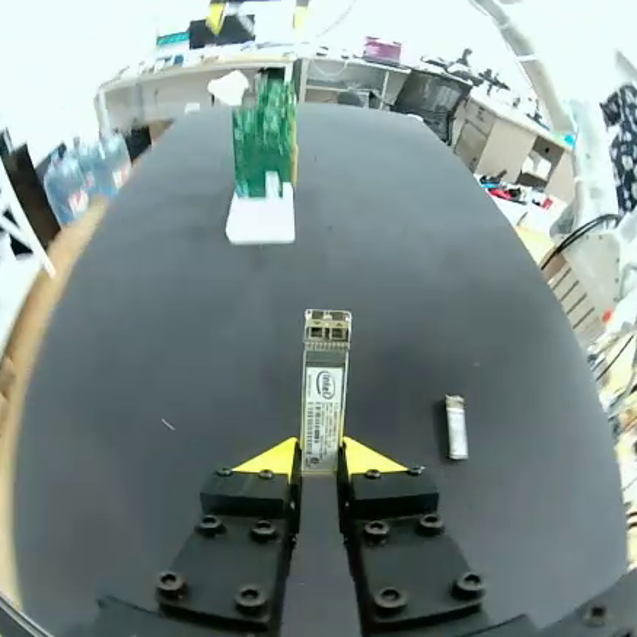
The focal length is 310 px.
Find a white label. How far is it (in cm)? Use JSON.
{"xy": [322, 427], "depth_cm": 10.3}
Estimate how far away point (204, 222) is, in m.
0.367
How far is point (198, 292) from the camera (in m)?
0.303
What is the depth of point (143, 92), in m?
2.187
